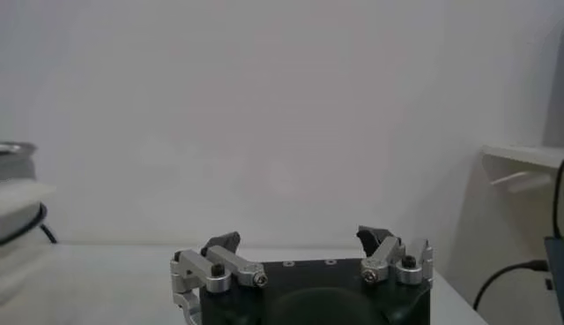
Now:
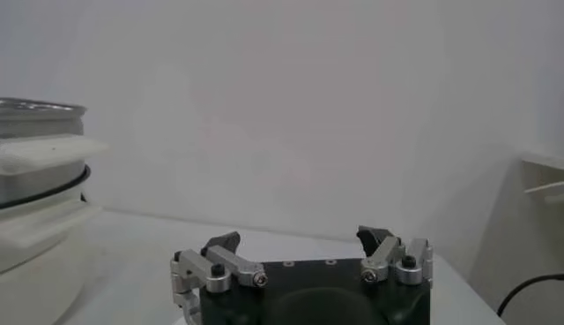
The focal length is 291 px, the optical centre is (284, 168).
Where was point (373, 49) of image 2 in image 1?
[333, 58]
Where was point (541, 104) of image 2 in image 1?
[496, 99]
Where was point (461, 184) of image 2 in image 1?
[431, 181]
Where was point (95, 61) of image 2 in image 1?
[50, 89]
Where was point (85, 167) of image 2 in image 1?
[41, 207]
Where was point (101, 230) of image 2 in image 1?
[72, 266]
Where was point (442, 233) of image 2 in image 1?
[418, 231]
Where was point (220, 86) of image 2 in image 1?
[184, 105]
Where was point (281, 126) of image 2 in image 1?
[250, 141]
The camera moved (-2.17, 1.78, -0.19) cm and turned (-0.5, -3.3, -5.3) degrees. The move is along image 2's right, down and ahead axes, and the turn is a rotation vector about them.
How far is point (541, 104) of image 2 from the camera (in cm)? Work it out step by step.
Same point in image 1: (496, 99)
Lens distortion: small
With the camera's turn undone = (496, 99) rotated by (0.5, 3.3, 5.3) degrees = (529, 115)
Shift in x = 529 − 541 = -12 px
Pixels from centre = 529 − 284 = 245 px
Depth = (focal length × move right − pixels from centre × move ahead) / shift = (291 × (-2.17) − 245 × (-0.19)) / (-12) = (-631.47 − (-46.55)) / (-12) = -584.92 / (-12) = 48.7 cm
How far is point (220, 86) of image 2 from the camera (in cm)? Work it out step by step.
Same point in image 1: (184, 105)
Lens distortion: small
With the camera's turn undone = (184, 105) rotated by (0.5, 3.3, 5.3) degrees = (208, 95)
Shift in x = 208 − 220 = -12 px
Pixels from centre = 208 − 284 = -76 px
Depth = (focal length × move right − pixels from centre × move ahead) / shift = (291 × (-2.17) − (-76) × (-0.19)) / (-12) = (-631.47 − 14.44) / (-12) = -645.91 / (-12) = 53.8 cm
